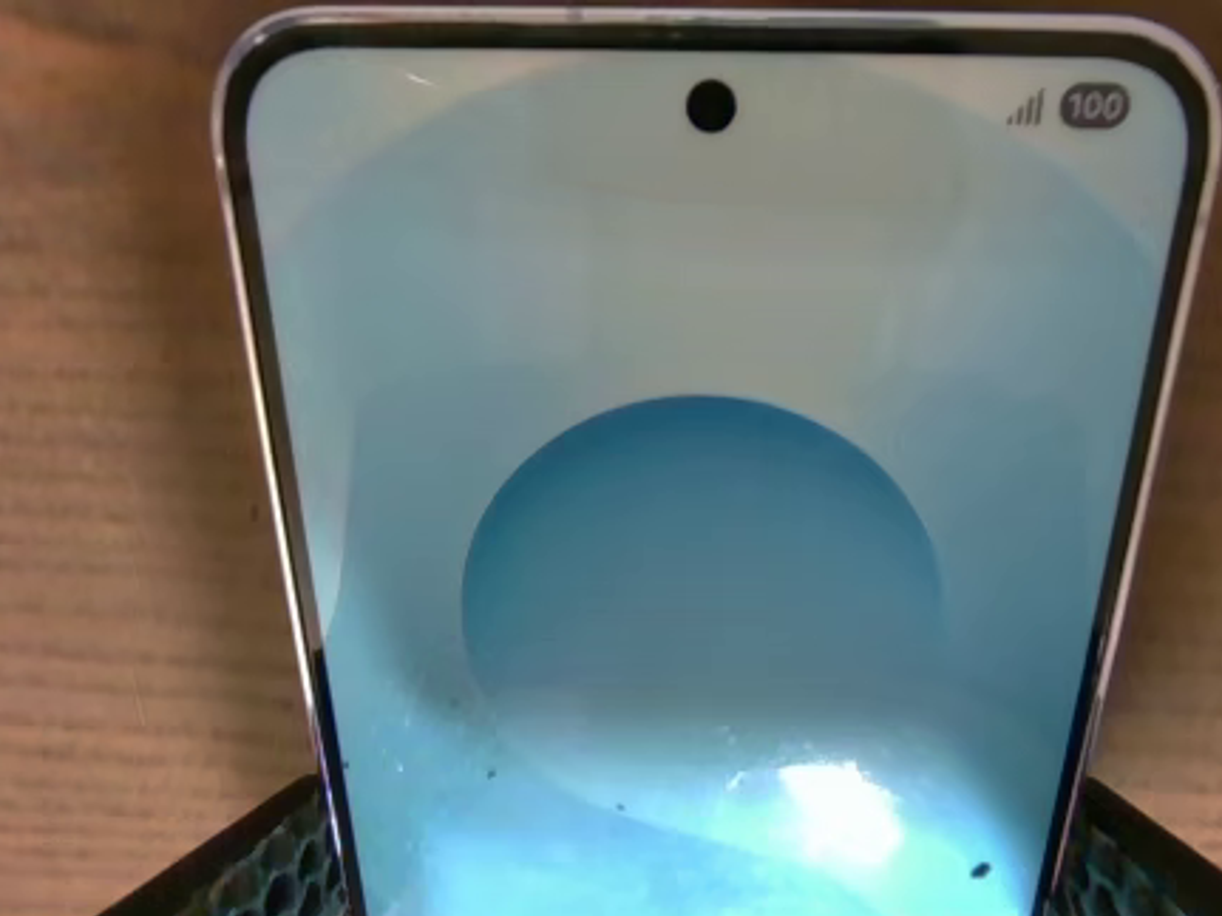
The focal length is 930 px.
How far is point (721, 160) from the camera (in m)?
0.068
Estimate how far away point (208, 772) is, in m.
0.096
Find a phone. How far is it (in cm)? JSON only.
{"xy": [713, 282], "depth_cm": 7.1}
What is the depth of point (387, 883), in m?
0.092
